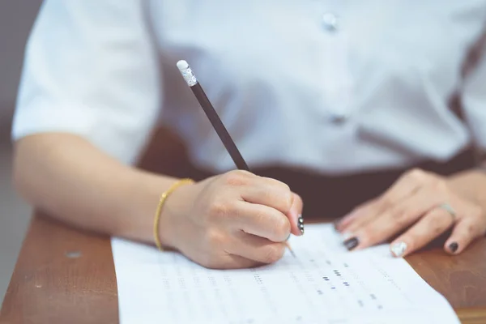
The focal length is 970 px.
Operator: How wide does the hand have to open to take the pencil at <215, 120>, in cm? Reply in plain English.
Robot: The pencil at <215, 120>: about 0.7cm.
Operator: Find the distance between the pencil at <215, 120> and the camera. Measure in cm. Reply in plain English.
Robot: Close to 74.9cm.
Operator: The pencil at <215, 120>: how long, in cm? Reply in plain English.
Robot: It measures roughly 17.5cm.
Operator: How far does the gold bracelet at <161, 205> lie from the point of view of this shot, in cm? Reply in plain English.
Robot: Approximately 78.9cm.
